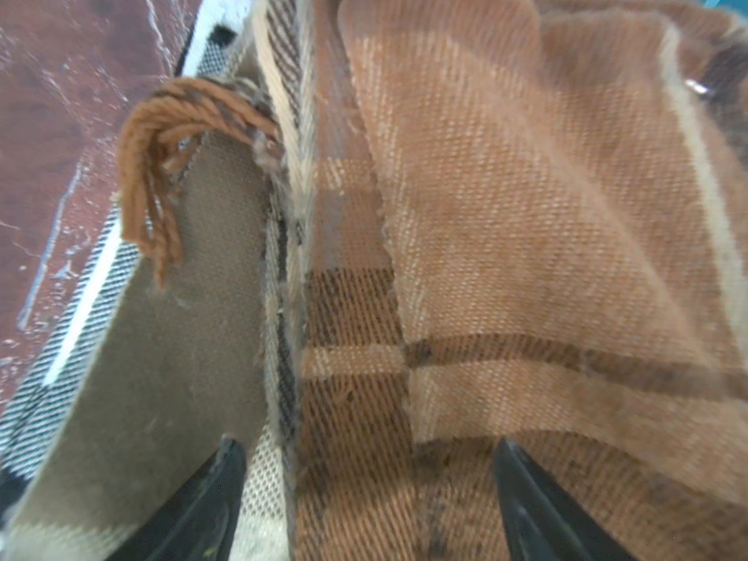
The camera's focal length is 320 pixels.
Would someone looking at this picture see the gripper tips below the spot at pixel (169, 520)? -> No.
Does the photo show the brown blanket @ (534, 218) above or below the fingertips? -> In the photo, the brown blanket @ (534, 218) is above the fingertips.
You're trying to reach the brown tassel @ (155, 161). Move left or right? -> left
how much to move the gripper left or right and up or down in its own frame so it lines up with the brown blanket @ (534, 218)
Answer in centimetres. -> Move 4.8 centimetres to the right and 6.1 centimetres up.
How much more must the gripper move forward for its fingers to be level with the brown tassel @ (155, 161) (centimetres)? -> I'd say 3.5 centimetres.
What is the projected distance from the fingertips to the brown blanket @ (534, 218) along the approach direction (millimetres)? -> Close to 27 millimetres.
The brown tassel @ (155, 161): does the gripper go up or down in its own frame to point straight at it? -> For pointing at the brown tassel @ (155, 161), the required vertical shift in gripper coordinates is up.
